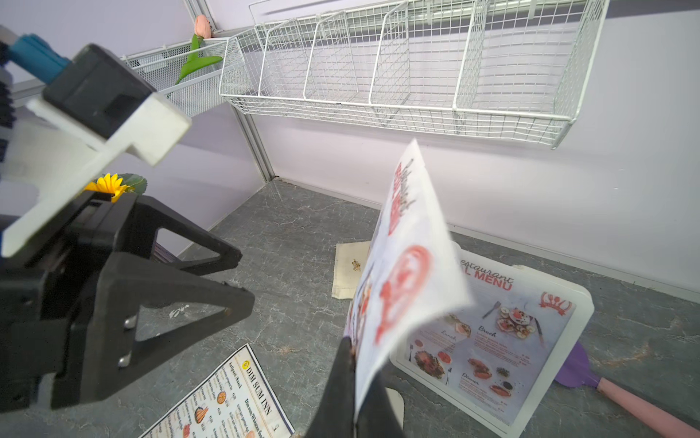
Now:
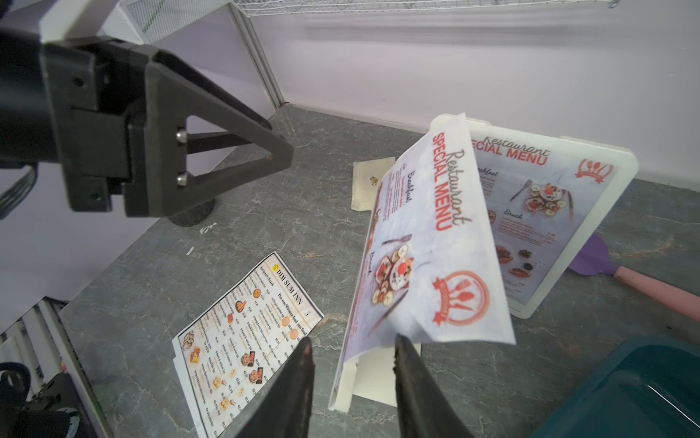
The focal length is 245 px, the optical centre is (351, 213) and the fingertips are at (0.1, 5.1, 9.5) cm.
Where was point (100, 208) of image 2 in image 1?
[20, 408]
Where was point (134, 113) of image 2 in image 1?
[83, 305]
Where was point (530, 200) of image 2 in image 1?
[501, 320]
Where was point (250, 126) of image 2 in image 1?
[207, 292]
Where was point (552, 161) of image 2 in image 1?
[516, 288]
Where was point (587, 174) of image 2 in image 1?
[549, 305]
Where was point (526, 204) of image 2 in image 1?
[498, 324]
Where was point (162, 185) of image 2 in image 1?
[100, 373]
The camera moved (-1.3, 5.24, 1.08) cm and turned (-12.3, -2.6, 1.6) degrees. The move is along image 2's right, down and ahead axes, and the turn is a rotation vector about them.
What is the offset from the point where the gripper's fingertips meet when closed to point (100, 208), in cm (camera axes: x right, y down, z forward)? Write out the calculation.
In image 1: (20, 408)
Lens distortion: small, but non-square pixels can throw off triangulation
Estimated depth: about 11.1 cm
Right of the camera = (x - centre x) * depth / focal length = (100 - 351) * 11.1 / 245 = -11.4 cm
Down from the camera = (y - centre y) * depth / focal length = (208 - 213) * 11.1 / 245 = -0.2 cm
Offset = (right, down, depth) - fingertips = (-11.4, -0.2, 11.1) - (0.1, 5.1, 9.5) = (-11.5, -5.3, 1.6) cm
Between the fingers? no
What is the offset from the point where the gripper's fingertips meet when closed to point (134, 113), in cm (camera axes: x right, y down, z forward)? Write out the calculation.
In image 1: (83, 305)
Lens distortion: small, but non-square pixels can throw off triangulation
Estimated depth: about 11.0 cm
Right of the camera: about -9.8 cm
Down from the camera: about -4.2 cm
Offset = (right, down, depth) - fingertips = (-9.8, -4.2, 11.0) - (0.1, 5.1, 9.5) = (-9.9, -9.3, 1.5) cm
Between the fingers? no
